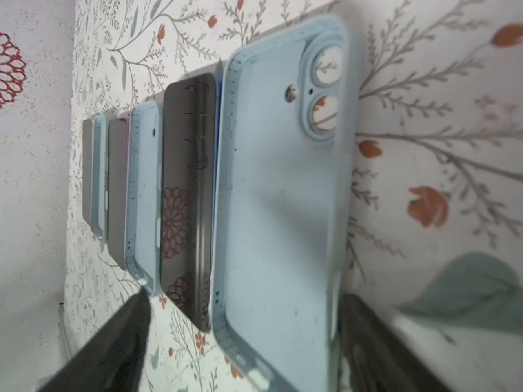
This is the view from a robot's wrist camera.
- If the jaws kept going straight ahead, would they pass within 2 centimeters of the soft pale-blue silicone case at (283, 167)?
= nope
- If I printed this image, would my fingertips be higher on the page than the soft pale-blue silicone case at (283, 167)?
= nope
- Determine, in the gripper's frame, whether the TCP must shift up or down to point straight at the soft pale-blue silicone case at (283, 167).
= up
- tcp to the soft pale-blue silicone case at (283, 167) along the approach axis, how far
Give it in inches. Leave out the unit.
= 1.9
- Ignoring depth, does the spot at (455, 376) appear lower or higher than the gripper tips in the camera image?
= lower
